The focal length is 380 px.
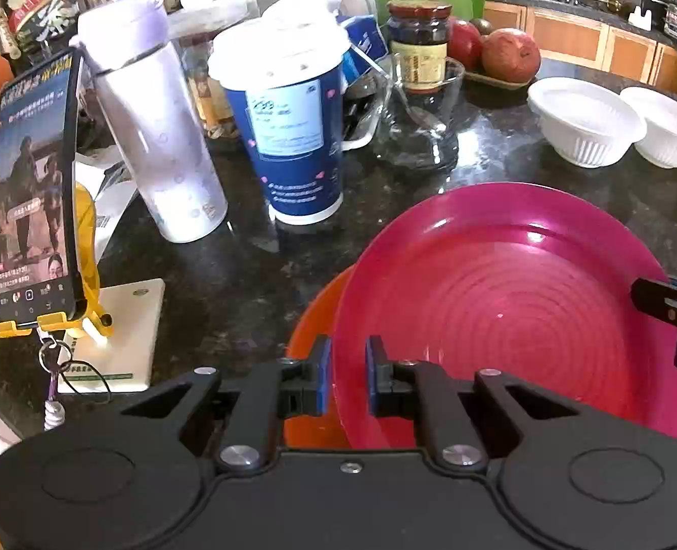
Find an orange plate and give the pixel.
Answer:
(314,326)

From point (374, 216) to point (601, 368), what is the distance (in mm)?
199

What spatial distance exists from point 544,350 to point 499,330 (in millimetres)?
26

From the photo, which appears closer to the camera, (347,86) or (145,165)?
(145,165)

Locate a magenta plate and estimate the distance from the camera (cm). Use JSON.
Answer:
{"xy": [511, 301], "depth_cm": 17.7}

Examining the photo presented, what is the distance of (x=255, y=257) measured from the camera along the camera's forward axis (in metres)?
0.28

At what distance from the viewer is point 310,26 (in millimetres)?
183

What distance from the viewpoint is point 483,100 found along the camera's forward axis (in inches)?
16.02

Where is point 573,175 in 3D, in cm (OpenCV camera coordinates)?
(22.6, -9.4, 30.4)

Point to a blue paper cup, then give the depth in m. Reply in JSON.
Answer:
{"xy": [294, 139], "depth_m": 0.227}

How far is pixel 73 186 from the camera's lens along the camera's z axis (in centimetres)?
16.3

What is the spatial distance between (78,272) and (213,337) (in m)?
0.10

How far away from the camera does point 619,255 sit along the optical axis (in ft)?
0.55

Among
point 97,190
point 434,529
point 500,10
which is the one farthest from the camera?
point 500,10

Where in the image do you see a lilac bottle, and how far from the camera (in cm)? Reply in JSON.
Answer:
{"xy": [157, 129], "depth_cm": 22.1}

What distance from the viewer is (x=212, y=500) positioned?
50mm

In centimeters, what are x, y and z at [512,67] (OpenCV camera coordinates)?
(21.7, -25.8, 38.4)

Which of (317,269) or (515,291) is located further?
(317,269)

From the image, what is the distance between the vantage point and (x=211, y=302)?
0.25 m

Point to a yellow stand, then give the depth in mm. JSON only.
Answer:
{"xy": [87, 251], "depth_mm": 172}

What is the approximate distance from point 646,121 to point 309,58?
344 millimetres

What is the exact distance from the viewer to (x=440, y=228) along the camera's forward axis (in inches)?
7.75
